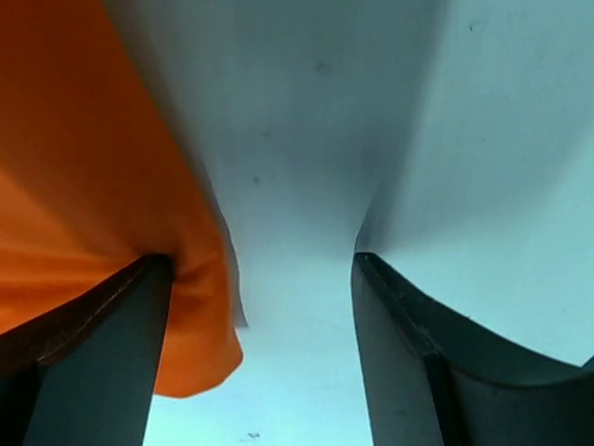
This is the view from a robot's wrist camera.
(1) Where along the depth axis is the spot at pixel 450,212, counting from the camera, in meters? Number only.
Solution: 0.138
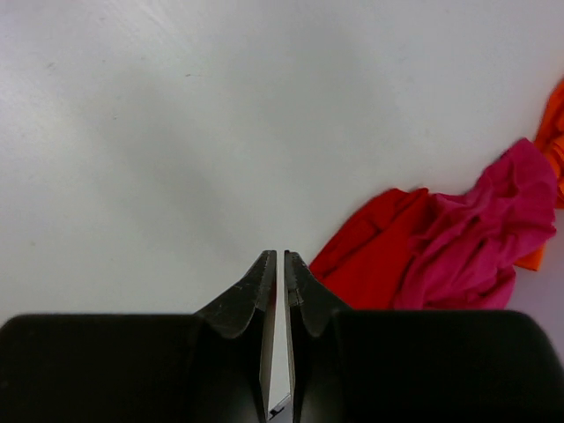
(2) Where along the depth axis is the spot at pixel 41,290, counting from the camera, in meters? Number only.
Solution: 0.310
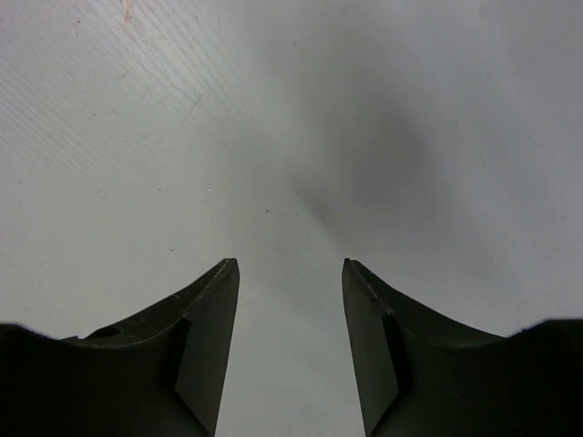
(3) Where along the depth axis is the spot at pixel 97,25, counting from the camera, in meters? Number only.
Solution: 0.162
